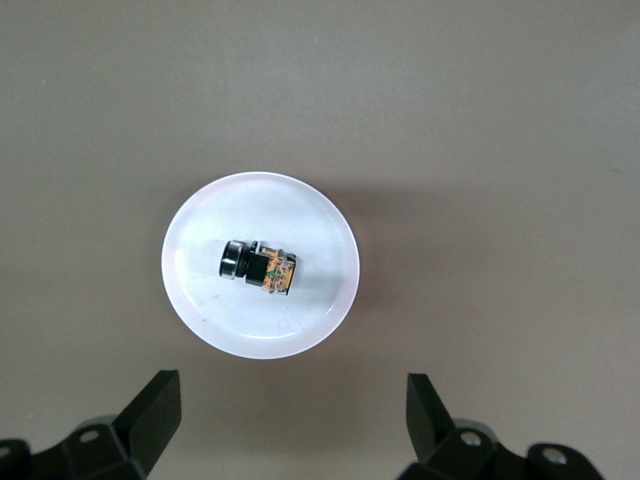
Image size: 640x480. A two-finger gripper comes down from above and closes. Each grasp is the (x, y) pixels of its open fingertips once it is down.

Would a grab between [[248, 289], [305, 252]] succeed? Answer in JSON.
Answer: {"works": true}

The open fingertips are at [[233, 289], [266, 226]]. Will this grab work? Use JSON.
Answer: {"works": true}

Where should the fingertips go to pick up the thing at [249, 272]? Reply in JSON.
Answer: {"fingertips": [[251, 287], [269, 233]]}

